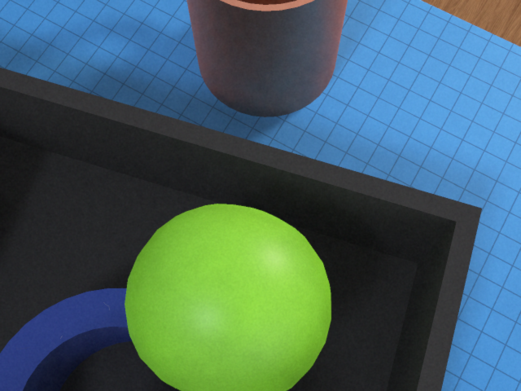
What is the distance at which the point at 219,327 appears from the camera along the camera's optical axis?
8.31 inches

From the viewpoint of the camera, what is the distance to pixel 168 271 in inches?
8.63

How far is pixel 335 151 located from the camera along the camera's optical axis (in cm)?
36.2

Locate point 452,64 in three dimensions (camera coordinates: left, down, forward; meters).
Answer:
(-0.108, -0.073, 0.379)

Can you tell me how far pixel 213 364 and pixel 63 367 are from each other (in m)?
0.121

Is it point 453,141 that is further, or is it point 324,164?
point 453,141

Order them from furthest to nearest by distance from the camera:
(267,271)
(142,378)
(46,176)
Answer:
1. (46,176)
2. (142,378)
3. (267,271)

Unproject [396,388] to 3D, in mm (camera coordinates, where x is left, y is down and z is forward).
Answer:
(-59, 84, 294)

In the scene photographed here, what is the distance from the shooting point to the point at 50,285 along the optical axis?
33.6 cm

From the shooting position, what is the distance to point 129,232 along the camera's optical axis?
1.130 feet

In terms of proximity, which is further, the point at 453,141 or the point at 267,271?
the point at 453,141

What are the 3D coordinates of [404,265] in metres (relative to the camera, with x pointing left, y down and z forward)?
(-0.072, 0.035, 0.338)

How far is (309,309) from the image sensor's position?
0.224 m

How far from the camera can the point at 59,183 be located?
1.160 ft

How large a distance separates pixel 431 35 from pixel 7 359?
27.8cm

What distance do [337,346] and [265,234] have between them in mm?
121

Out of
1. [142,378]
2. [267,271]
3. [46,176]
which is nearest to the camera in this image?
[267,271]

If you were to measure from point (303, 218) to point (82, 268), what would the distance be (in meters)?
0.113

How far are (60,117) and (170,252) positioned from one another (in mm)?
115

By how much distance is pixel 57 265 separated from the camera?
339mm

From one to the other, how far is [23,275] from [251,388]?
165mm

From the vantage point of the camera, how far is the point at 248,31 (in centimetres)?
29.1

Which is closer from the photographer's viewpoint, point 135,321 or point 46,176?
point 135,321
